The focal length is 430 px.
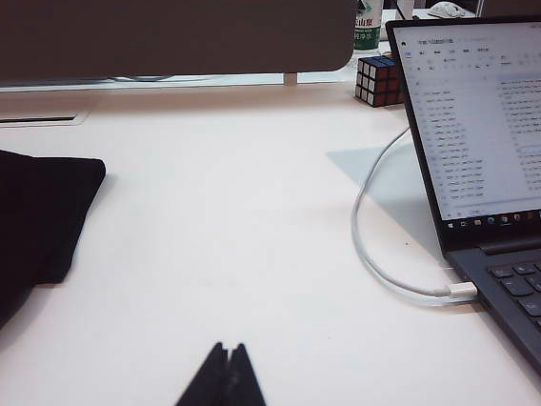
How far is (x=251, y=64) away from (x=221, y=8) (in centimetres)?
9.7

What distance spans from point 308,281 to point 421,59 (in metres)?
0.199

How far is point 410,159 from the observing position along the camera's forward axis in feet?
1.644

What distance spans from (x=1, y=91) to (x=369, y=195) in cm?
62.6

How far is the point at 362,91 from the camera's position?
66.5cm

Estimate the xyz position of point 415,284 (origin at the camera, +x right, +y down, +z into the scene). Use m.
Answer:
(0.108, 0.061, 0.324)

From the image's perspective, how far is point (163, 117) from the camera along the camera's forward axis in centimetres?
61.2

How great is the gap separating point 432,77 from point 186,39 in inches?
17.20

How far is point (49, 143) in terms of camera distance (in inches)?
21.09

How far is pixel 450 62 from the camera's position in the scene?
1.144 ft

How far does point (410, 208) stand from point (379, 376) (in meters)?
0.196

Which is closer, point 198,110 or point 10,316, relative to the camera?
point 10,316

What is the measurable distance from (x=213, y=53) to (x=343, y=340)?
0.534 metres

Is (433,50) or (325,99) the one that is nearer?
(433,50)

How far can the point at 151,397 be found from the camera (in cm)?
24.7

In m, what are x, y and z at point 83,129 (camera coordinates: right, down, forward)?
(-0.248, -0.098, 0.574)

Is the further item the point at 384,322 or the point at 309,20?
the point at 309,20

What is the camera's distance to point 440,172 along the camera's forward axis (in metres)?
0.341

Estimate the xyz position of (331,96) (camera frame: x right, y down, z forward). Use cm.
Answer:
(9.9, -17.1, 69.2)

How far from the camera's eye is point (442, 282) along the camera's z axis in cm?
32.6

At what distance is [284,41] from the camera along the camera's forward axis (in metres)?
0.679
